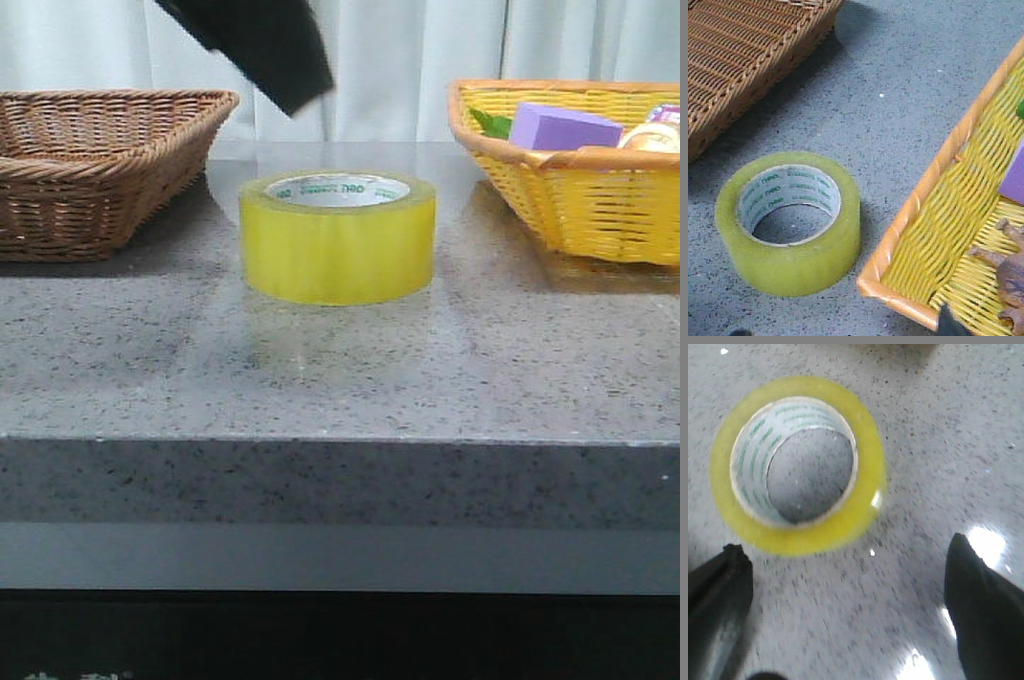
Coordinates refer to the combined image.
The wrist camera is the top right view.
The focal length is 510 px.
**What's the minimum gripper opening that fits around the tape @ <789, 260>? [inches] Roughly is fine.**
4 inches

